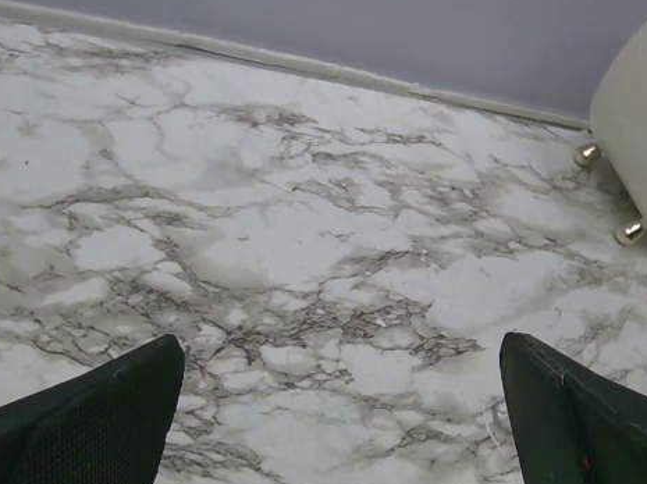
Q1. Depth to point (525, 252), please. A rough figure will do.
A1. It's about 53 cm away.

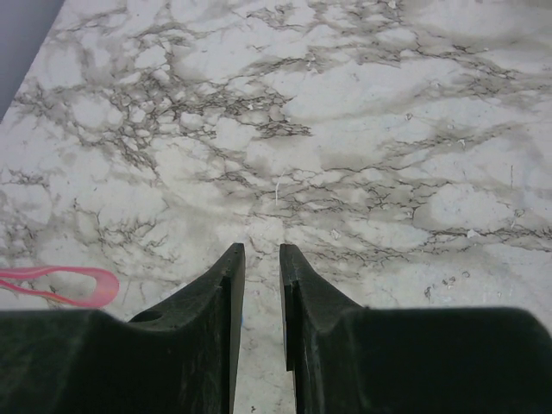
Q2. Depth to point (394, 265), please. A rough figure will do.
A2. It's about 32 cm away.

